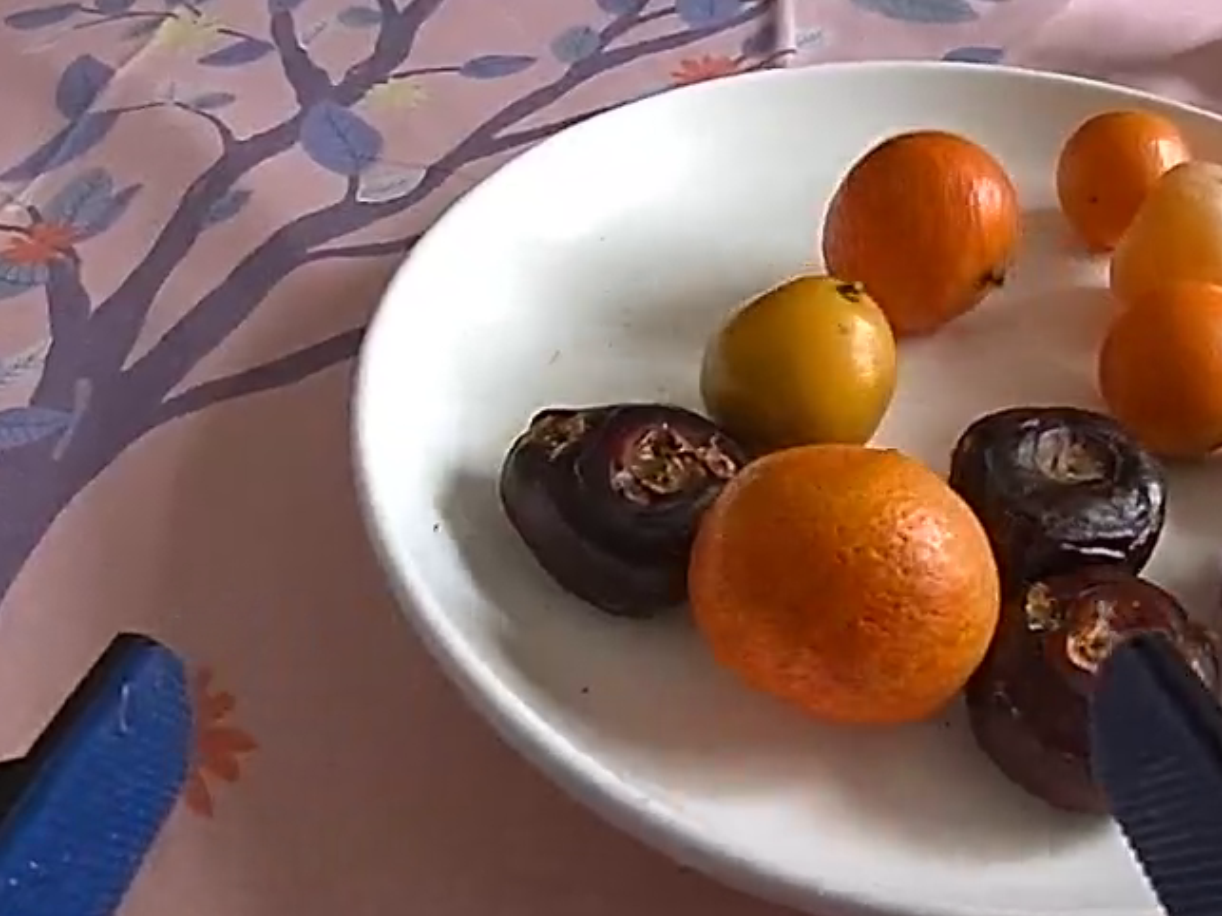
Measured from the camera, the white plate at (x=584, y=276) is 10.8 in away.
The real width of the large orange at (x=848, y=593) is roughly 1.8 in.
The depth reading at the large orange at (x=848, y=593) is 6.2 in.
